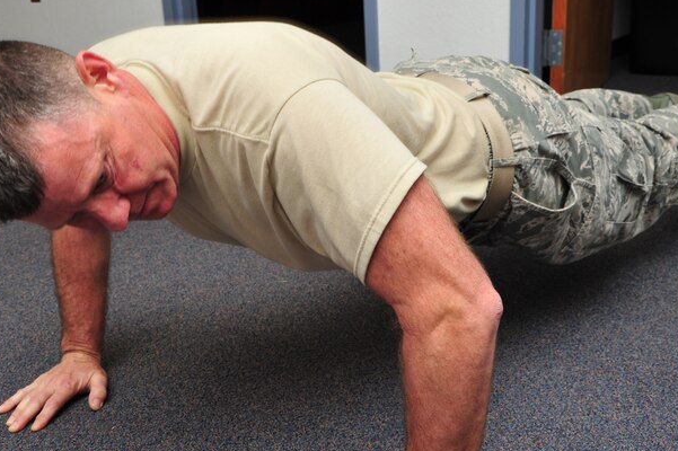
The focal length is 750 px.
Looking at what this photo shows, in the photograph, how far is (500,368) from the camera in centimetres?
116

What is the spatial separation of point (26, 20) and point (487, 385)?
3435 mm

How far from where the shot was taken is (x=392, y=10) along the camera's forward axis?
93.6 inches

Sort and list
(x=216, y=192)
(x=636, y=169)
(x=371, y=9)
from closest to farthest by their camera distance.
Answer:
1. (x=216, y=192)
2. (x=636, y=169)
3. (x=371, y=9)

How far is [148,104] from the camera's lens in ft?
2.67

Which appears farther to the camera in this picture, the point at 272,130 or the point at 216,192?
the point at 216,192

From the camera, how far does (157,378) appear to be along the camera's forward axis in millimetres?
1183

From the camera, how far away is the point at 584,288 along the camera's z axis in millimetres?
1401

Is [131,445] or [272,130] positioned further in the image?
[131,445]

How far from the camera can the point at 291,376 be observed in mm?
1174

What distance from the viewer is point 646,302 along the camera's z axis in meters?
1.33

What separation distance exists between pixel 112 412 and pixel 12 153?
0.51 metres

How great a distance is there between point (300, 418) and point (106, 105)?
20.7 inches

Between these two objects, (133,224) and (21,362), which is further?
(133,224)

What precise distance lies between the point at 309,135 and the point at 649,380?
0.69 meters

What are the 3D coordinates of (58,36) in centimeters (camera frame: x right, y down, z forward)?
(-128, -86, 343)

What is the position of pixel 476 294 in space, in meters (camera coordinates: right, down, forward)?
(0.13, 0.07, 0.70)

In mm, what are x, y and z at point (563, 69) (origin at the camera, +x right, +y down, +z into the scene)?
(676, -469, 2300)

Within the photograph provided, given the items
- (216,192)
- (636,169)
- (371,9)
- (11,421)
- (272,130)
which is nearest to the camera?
(272,130)

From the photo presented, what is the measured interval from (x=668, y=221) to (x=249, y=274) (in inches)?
36.5

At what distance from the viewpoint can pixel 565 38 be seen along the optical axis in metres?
2.27

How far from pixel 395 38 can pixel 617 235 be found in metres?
1.32

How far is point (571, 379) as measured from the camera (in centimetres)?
112
